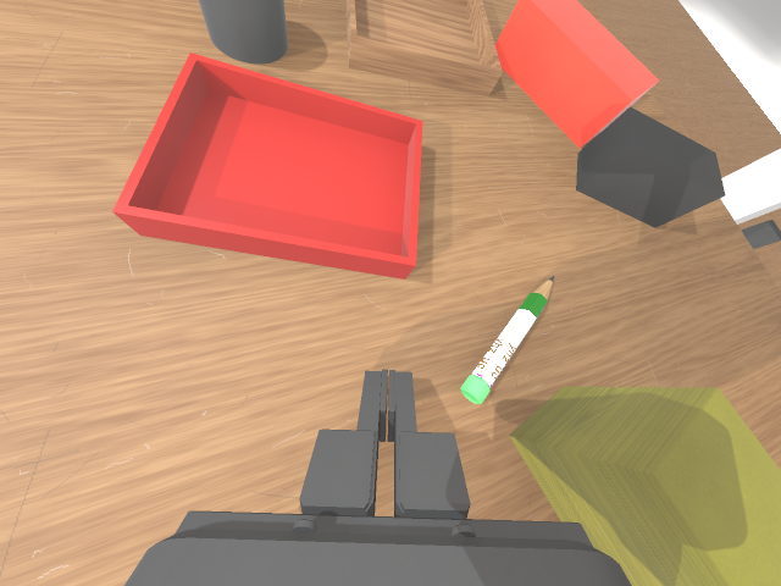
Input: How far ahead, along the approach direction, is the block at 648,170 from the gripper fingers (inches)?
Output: 3.8 in forward.
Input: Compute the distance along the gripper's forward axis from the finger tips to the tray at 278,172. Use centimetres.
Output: 6.1 cm ahead.
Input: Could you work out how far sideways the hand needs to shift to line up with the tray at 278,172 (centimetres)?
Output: My estimate is 5.5 cm to the left.
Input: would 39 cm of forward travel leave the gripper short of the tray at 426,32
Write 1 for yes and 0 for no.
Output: 0
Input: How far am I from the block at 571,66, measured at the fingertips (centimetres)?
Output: approx 23.9 cm
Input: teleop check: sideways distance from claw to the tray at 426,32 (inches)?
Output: That's 1.0 in to the right.
